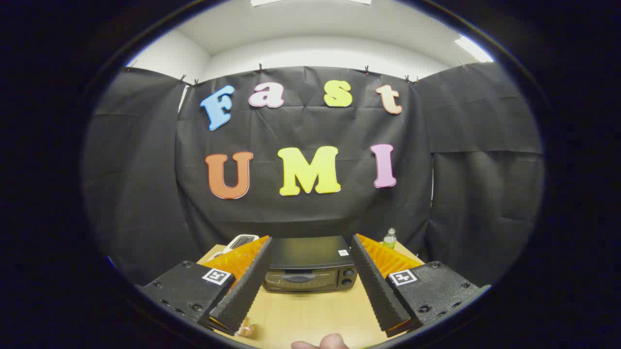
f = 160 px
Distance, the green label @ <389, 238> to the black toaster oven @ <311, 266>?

The estimated distance from the black toaster oven @ <311, 266> to the green label @ <389, 238> is 15.0 inches.

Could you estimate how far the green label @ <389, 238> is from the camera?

The z-distance from the camera to the green label @ <389, 238> is 22.9 inches.

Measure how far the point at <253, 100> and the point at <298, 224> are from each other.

From the point at <253, 100> to the point at <298, 224> it is 37.3 inches.

